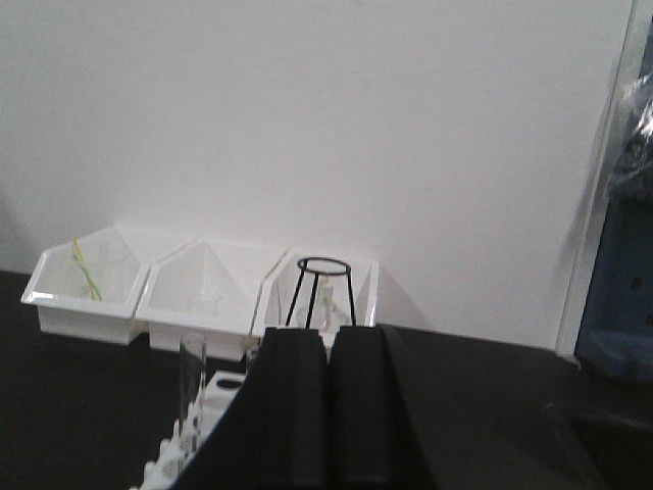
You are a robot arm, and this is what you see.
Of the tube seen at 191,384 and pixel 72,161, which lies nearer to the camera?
tube seen at 191,384
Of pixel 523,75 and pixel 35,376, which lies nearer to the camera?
pixel 35,376
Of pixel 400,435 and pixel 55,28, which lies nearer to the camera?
pixel 400,435
